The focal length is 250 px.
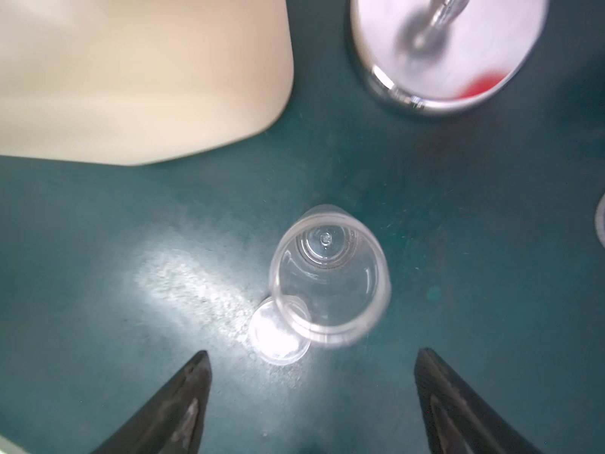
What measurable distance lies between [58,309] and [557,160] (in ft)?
1.516

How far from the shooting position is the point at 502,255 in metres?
0.215

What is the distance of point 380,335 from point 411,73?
20.4cm

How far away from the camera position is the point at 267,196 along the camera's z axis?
0.736 ft

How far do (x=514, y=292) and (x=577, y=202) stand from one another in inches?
3.46

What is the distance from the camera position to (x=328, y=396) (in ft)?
0.780

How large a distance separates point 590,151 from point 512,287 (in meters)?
0.124

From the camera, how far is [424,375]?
0.095 metres

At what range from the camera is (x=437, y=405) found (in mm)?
86

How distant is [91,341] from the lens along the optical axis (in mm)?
249

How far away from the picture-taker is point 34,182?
238 millimetres

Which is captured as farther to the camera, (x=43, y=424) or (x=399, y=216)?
(x=43, y=424)

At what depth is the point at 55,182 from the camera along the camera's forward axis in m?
0.236

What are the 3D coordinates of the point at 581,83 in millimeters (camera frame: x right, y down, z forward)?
(231, -111, 198)

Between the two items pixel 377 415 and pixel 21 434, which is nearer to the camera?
pixel 377 415

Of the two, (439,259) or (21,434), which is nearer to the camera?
(439,259)

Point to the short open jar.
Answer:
(328, 274)

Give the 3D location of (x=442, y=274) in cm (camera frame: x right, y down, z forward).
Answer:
(12.3, 3.9, 22.0)
